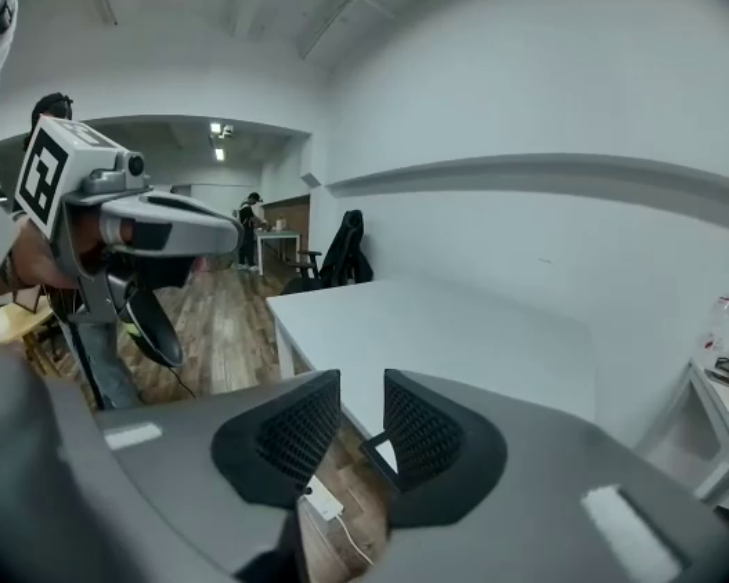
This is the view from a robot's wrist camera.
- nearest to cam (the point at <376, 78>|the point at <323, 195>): the point at <376, 78>
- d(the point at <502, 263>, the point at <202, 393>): 1.98 m
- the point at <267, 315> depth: 2.16 m
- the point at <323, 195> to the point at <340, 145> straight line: 0.66 m
